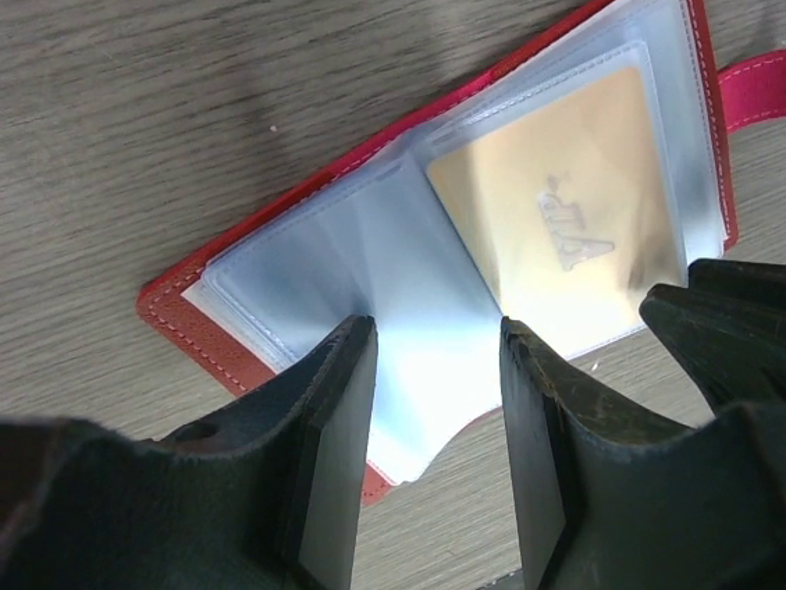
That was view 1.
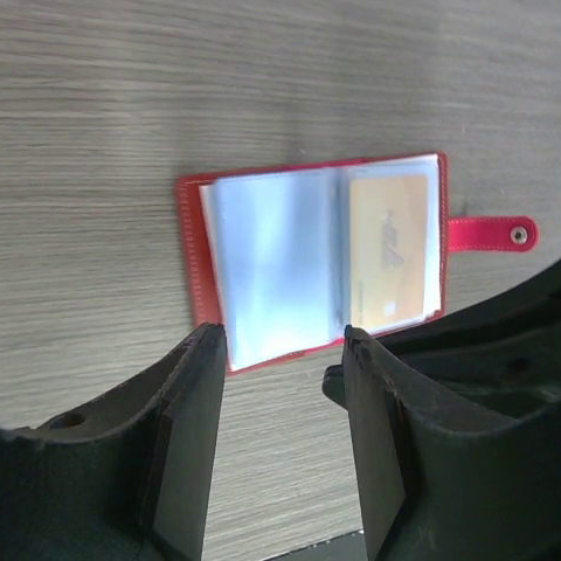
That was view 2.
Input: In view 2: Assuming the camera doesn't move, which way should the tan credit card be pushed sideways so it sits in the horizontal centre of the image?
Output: Left.
